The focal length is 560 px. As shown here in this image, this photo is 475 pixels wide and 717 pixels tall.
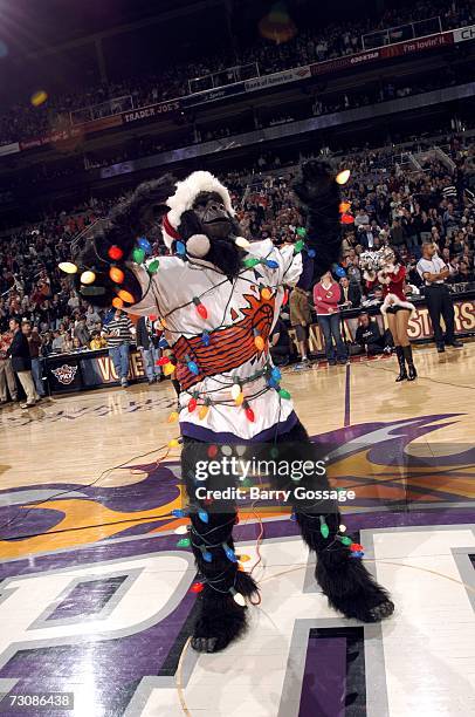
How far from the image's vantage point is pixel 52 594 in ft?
8.86

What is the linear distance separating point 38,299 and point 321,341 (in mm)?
9257

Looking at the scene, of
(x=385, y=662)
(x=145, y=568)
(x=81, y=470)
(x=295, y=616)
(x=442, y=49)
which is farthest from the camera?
(x=442, y=49)

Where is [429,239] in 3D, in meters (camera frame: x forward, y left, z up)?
(12.23, -4.18, 2.58)

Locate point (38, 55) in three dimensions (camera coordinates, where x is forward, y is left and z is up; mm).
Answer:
(24266, 8595, 13031)

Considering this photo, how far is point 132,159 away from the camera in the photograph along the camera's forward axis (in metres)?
22.1

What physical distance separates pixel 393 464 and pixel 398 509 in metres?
0.72

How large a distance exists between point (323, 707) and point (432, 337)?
7930mm

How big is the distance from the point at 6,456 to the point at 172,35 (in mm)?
23354

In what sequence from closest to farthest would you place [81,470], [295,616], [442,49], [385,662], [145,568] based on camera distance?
1. [385,662]
2. [295,616]
3. [145,568]
4. [81,470]
5. [442,49]

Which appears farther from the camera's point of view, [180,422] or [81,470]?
[81,470]

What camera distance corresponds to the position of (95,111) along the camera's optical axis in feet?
70.6

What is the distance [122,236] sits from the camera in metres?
1.87

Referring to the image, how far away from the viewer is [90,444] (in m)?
5.79

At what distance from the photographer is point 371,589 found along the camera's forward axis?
2119mm

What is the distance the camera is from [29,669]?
2.14m

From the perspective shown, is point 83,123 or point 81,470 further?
point 83,123

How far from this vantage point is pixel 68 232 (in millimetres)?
20234

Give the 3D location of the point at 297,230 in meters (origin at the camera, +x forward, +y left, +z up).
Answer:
(2.29, -0.24, 0.52)

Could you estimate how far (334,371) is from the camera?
26.1 ft

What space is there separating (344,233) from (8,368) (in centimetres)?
932

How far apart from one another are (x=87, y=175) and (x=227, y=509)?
22627 mm

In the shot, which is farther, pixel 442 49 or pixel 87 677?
pixel 442 49
